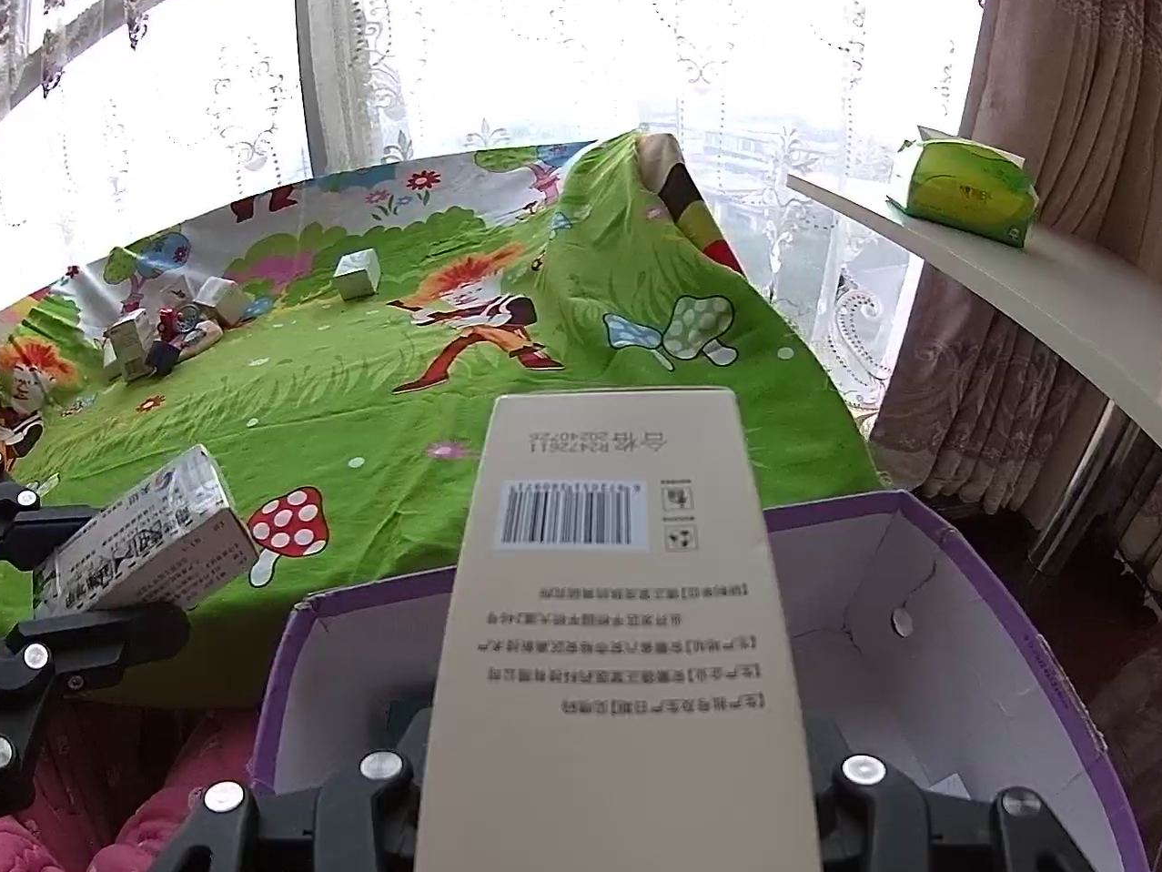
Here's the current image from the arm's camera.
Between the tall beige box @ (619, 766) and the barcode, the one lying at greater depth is the barcode.
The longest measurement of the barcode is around 0.9 inches.
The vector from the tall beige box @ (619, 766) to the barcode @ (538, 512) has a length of 1.7 inches.
